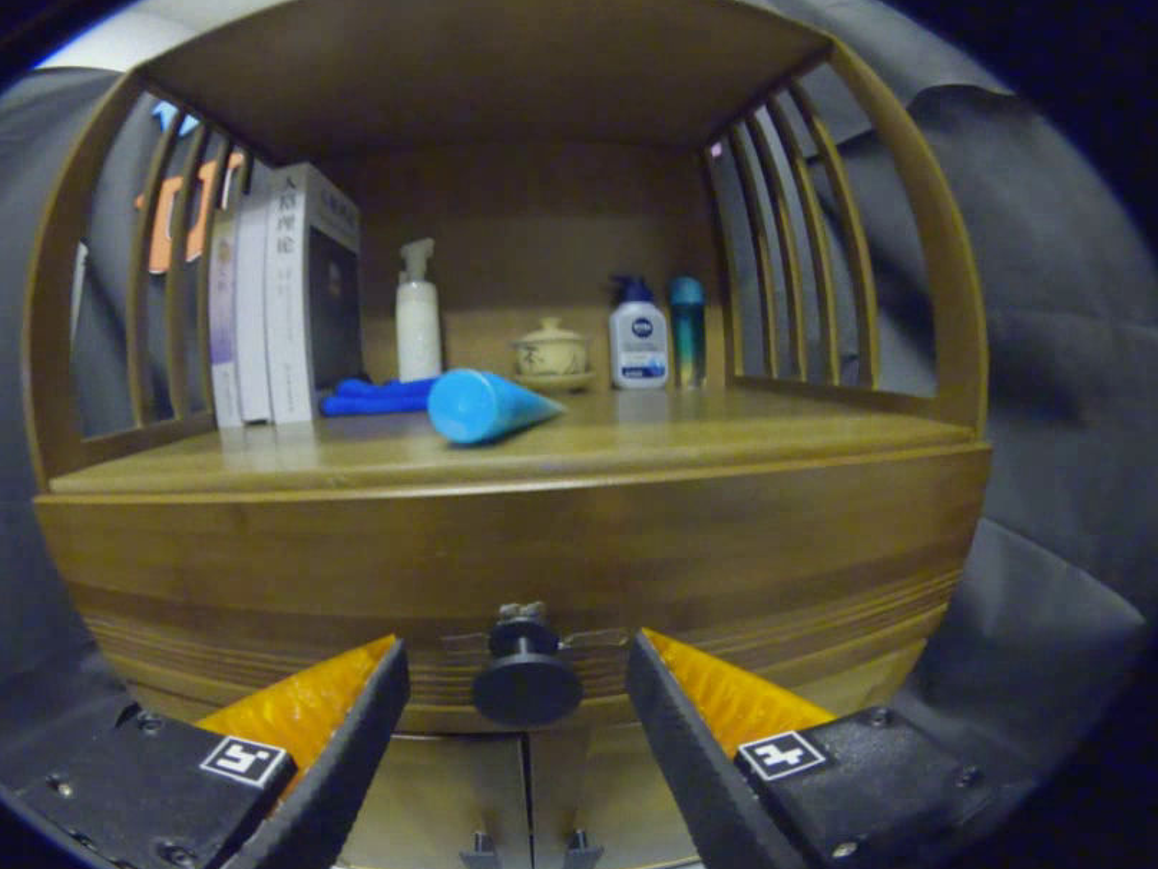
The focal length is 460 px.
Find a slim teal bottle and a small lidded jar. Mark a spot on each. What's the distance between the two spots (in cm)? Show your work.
Slim teal bottle: at (687, 326), depth ≈ 54.8 cm
Small lidded jar: at (551, 352), depth ≈ 51.0 cm
Offset across the image ≈ 19.2 cm
Depth offset = 54.8 - 51.0 = 3.8 cm
Straight-line distance = sqrt(offset across the image^2 + depth offset^2) = sqrt(19.2^2 + 3.8^2) = 19.6 cm
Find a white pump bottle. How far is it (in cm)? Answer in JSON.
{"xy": [417, 314], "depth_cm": 50.5}
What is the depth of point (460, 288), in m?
0.556
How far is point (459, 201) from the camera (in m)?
0.520
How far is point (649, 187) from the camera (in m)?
0.512
